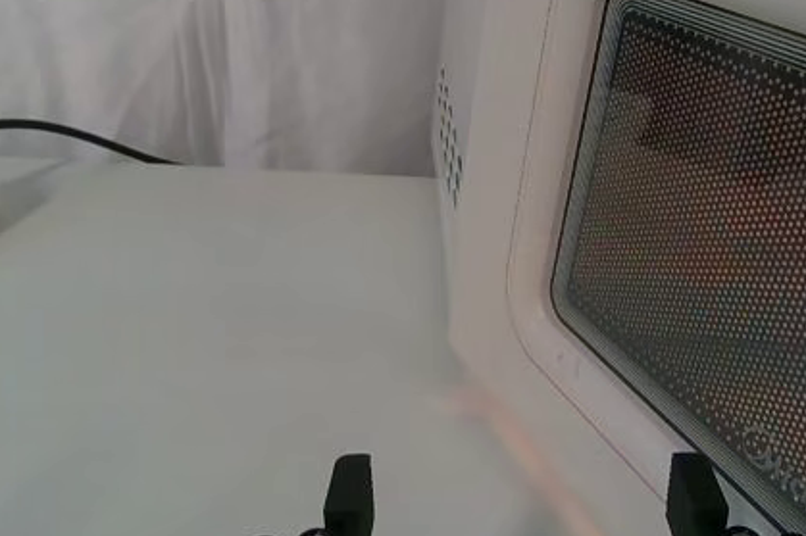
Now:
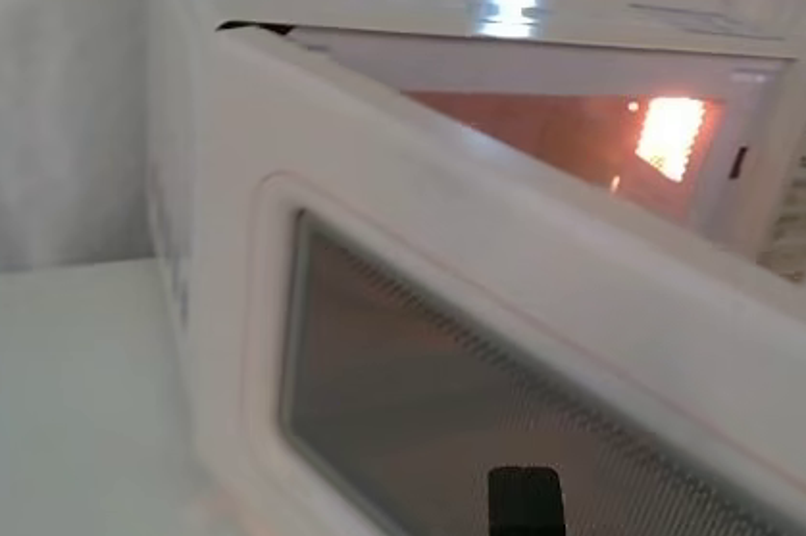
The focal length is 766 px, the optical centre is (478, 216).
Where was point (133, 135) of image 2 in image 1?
[427, 54]
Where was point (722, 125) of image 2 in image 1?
out of view
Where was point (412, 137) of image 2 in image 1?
out of view
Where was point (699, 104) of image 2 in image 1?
out of view
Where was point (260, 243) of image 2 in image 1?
[555, 48]
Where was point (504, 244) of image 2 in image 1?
out of view
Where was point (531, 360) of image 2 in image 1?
out of view
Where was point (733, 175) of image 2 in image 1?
out of view
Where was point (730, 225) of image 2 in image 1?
out of view
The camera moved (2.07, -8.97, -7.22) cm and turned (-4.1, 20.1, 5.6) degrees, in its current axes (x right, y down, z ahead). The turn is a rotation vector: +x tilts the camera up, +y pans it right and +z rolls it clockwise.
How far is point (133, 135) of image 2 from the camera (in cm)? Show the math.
In image 1: (427, 54)
Lens distortion: small
With the camera's turn undone = (427, 54) rotated by (4.1, -20.1, -5.6) degrees = (114, -3)
Shift in y = -3 − 135 = -138 px
Pixels from centre = -3 − 216 = -219 px
Depth = (focal length × move down − pixels from centre × move ahead) ÷ shift = (766 × (-8.97) − (-219) × (-7.22)) ÷ (-138) = (-6871.02 − 1581.18) ÷ (-138) = -8452.2 ÷ (-138) = 61.2 cm
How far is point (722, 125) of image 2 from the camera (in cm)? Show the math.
In image 1: out of view, so can't triangulate
Depth by eye ≈ 48.4 cm
